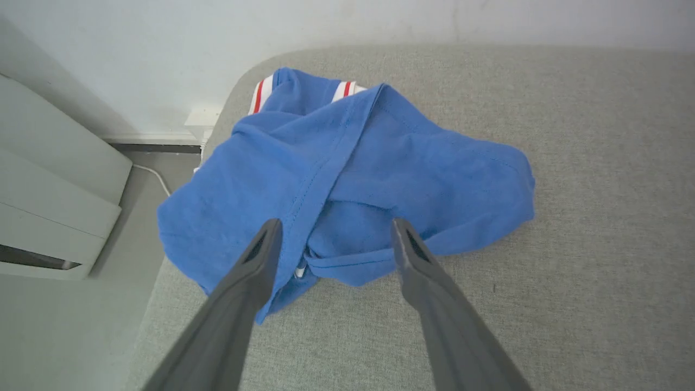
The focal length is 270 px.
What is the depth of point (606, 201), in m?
0.181
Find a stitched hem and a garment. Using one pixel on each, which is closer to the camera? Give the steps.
Stitched hem: at (320, 174), depth ≈ 16.7 cm
Garment: at (353, 163), depth ≈ 18.9 cm
Depths: 16.7 < 18.9
Answer: stitched hem
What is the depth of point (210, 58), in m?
0.471
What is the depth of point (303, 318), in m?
0.177
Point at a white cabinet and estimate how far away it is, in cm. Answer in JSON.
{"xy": [54, 206], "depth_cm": 55.9}
